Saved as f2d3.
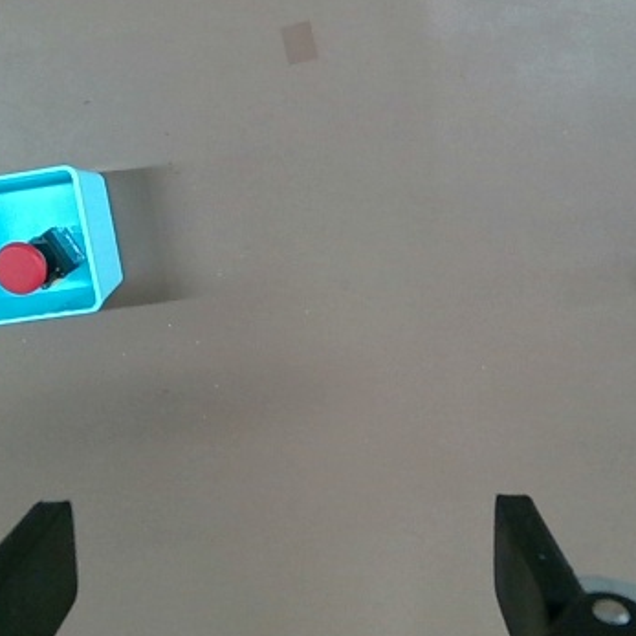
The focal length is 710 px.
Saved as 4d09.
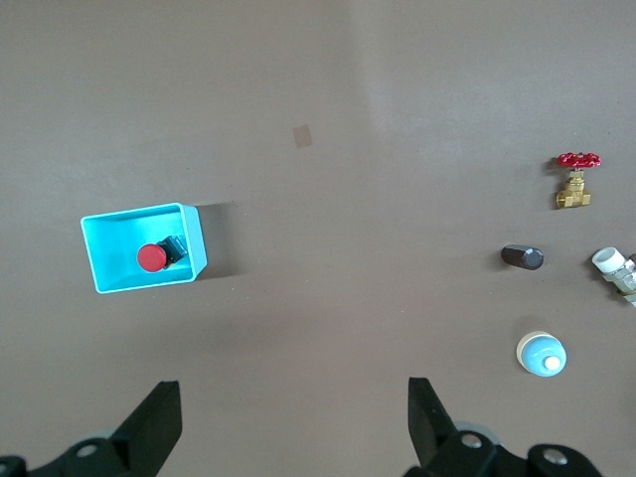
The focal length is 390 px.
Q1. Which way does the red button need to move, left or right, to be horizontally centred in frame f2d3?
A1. right

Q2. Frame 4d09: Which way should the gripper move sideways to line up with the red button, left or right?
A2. left

